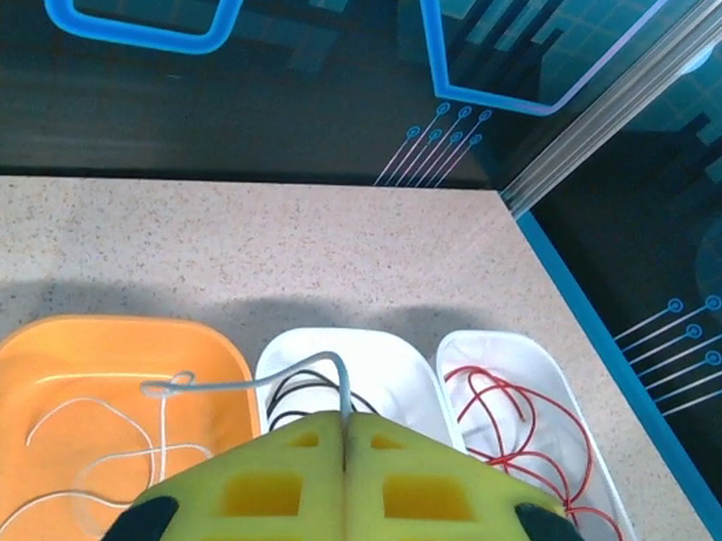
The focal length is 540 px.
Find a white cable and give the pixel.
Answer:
(243, 385)

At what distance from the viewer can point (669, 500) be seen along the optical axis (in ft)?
2.031

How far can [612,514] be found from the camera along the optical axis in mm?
484

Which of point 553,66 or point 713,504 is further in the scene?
point 713,504

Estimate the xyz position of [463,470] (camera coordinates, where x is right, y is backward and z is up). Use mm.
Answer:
(14, -73, -27)

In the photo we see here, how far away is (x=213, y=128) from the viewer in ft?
1.611

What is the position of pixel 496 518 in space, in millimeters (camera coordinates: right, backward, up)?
(15, -63, -28)

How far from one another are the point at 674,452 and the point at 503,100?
0.491 m

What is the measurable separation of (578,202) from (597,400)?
289mm

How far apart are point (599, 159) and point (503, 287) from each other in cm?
24.7

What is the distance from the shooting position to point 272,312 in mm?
490

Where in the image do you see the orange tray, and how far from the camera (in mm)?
[106,352], 365 mm

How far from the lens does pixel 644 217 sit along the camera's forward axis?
71.7 centimetres

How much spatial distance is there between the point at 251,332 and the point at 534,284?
0.420 m

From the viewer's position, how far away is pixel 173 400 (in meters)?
0.397

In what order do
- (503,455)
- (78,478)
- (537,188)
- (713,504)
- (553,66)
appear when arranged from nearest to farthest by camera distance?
(78,478) → (503,455) → (553,66) → (713,504) → (537,188)

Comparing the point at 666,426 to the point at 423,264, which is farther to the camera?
the point at 666,426

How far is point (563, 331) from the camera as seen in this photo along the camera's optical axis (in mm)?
700

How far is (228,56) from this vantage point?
0.431 meters
